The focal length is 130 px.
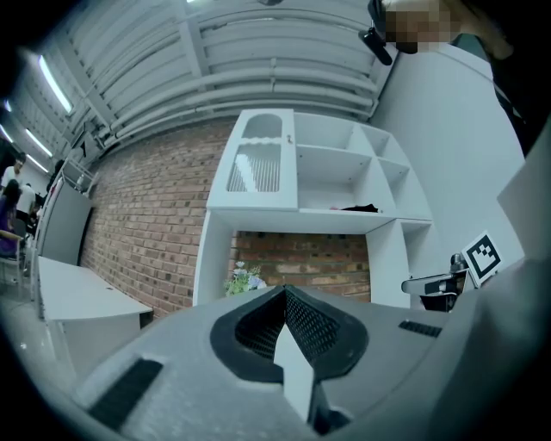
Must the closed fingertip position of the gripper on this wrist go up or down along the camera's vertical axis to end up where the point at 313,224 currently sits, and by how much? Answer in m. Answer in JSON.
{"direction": "up", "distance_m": 0.039}

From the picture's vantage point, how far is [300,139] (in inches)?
30.09

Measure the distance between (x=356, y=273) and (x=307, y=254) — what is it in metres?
0.292

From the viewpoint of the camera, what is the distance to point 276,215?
1.426 feet

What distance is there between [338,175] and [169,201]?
1112 mm

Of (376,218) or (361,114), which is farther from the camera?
(361,114)

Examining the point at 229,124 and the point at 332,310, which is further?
the point at 229,124

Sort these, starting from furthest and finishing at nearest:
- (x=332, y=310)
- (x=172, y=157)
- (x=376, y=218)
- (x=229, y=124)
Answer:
(x=229, y=124)
(x=172, y=157)
(x=376, y=218)
(x=332, y=310)

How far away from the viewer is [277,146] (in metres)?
0.488

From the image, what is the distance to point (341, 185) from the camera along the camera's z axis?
0.725 m

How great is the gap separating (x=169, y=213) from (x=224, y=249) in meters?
0.587

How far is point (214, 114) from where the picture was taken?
1.139 metres

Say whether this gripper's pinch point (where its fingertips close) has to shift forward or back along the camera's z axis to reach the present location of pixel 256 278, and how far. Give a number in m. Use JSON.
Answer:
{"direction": "forward", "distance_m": 0.289}

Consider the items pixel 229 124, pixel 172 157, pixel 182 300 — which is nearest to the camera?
pixel 182 300

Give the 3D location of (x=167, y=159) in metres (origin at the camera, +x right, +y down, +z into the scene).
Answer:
(-1.022, -0.556, 0.904)

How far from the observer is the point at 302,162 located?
1.954 feet

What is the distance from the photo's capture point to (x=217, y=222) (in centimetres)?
44.0

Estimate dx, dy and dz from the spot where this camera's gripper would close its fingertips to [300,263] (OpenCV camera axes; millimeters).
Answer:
(95, 165, 522)

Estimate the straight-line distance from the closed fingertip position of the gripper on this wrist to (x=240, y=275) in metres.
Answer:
0.364

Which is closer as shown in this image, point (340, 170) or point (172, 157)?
point (340, 170)

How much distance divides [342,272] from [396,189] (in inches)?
23.74

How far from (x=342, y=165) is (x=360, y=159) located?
9.4cm

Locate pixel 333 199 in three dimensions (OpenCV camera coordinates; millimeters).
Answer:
(303, -119, 694)

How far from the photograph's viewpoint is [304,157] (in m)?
0.563

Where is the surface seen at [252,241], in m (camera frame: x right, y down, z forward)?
(-0.141, 0.110, 0.669)

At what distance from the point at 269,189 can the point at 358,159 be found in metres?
0.477

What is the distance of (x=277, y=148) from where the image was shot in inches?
19.11
